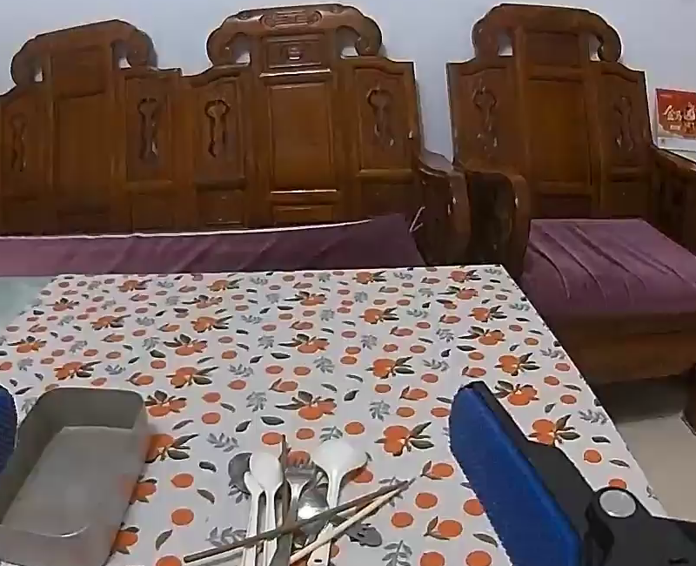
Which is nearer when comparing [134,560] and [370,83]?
[134,560]

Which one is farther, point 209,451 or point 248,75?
point 248,75

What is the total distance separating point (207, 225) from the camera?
1559 mm

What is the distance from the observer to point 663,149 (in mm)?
1507

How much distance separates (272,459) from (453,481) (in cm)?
17.4

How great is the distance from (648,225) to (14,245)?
1963mm

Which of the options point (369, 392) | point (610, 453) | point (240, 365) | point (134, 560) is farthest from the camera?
point (240, 365)

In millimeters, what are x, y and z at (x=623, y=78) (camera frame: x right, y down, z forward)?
(933, -622, 1496)

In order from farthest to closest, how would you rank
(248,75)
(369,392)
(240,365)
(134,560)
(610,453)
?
(248,75), (240,365), (369,392), (610,453), (134,560)

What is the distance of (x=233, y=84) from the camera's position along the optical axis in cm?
150.0

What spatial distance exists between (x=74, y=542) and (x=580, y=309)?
99.2cm

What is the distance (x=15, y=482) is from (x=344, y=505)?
31.6cm

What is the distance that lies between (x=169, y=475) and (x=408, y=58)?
1.40m

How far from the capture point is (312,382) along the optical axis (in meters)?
0.64

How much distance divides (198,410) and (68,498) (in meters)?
0.19

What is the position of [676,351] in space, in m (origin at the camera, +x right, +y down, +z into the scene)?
(0.782, 0.170, 1.082)

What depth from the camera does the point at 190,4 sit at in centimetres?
144.4

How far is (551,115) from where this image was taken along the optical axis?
60.02 inches

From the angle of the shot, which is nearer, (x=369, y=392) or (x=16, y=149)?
(x=369, y=392)

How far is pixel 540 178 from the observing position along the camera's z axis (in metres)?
1.56

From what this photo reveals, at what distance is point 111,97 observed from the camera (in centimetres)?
149.4

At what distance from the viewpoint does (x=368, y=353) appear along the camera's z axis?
70.3 centimetres

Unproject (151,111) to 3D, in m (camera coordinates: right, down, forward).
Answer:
(-0.591, -0.526, 1.506)
